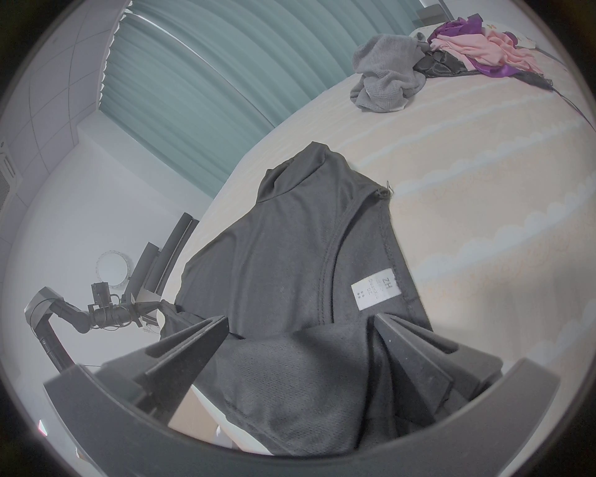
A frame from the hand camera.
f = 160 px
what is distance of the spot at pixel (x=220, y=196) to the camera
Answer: about 856 millimetres
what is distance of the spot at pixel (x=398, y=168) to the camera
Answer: about 144 millimetres
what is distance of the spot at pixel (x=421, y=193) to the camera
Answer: about 115 millimetres
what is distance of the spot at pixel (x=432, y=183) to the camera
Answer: about 111 millimetres
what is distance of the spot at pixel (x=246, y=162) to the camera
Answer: about 919 millimetres
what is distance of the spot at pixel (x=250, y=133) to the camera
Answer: about 1456 millimetres
